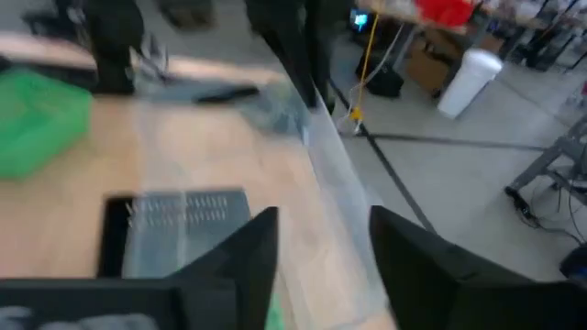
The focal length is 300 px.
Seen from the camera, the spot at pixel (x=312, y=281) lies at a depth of 37.7 cm.
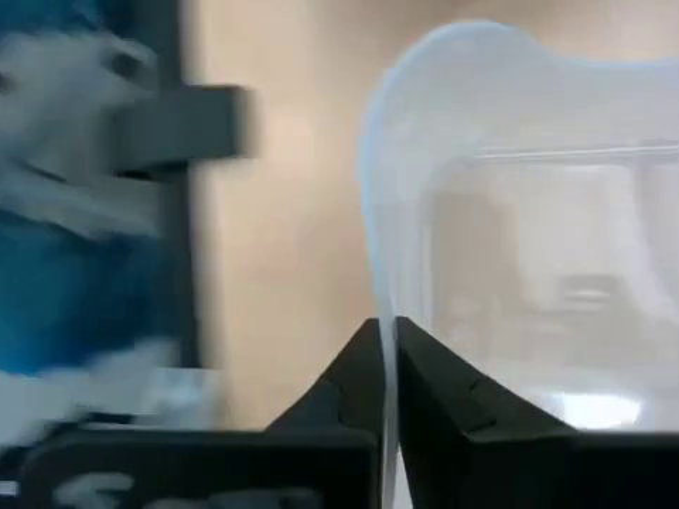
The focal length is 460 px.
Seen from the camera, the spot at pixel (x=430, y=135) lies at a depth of 15.6 cm.
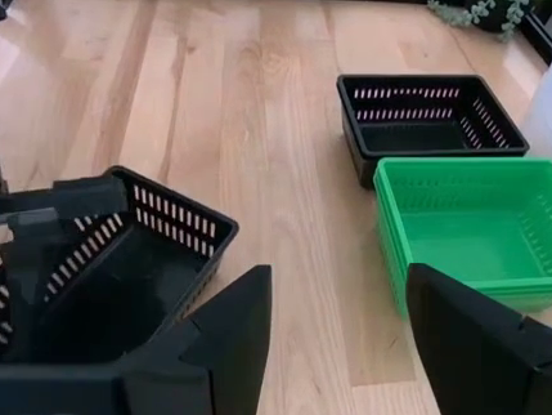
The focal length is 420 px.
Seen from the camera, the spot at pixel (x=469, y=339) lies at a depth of 7.3 cm.
